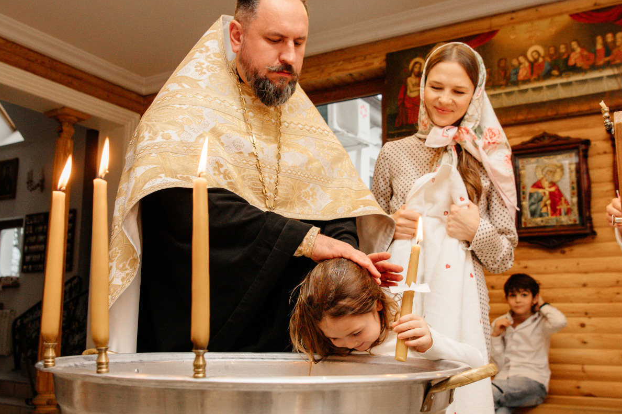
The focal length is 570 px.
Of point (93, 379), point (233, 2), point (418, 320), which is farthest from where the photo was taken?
point (233, 2)

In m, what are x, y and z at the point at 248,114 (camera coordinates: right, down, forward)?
(-0.18, -0.27, 1.67)

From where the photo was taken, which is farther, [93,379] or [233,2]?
[233,2]

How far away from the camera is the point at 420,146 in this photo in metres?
2.19

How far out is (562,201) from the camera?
4131 millimetres

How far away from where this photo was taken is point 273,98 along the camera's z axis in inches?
64.7

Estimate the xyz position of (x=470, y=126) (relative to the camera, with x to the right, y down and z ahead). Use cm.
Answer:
(59, -30, 206)

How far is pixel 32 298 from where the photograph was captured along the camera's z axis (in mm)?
8506

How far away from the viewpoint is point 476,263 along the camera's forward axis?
2001mm

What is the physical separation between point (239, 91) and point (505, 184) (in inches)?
39.4

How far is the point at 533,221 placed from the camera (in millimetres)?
4228

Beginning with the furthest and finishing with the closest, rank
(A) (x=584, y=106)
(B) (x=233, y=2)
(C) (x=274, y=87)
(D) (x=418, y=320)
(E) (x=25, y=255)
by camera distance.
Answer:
(E) (x=25, y=255)
(B) (x=233, y=2)
(A) (x=584, y=106)
(C) (x=274, y=87)
(D) (x=418, y=320)

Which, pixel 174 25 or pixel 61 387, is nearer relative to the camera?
pixel 61 387

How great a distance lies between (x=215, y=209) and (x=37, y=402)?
15.4 feet

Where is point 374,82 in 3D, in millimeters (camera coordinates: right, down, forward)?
(609, -1193, 5431)

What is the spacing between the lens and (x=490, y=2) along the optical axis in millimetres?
4623

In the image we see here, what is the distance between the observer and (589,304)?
399 cm

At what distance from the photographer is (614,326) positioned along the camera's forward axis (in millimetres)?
3887

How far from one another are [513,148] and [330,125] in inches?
78.8

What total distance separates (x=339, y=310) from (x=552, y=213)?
3.35 m

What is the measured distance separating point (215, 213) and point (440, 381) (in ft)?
2.63

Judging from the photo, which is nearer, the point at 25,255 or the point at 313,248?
the point at 313,248

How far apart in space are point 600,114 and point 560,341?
1.70 m
